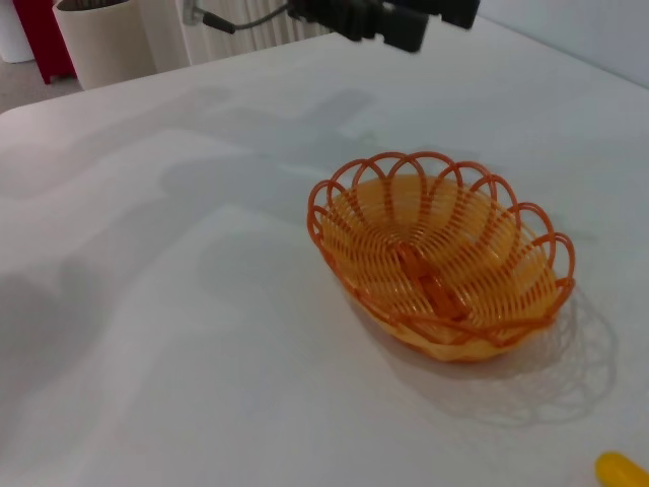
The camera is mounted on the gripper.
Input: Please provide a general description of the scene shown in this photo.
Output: An oval woven basket with an orange looped rim rests on a pale tabletop, with a reddish-orange strip across its base. Part of a yellow object is visible at the lower right, and dark gripper parts extend in from the top. A pale cylindrical container and a red object stand in the background at the upper left.
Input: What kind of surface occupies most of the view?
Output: A smooth, pale tabletop occupies most of the view.
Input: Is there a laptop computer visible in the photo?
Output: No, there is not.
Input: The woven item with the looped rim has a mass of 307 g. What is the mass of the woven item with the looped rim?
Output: 307 g
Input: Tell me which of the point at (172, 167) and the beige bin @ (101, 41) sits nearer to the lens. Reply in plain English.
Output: The point at (172, 167), it seems.
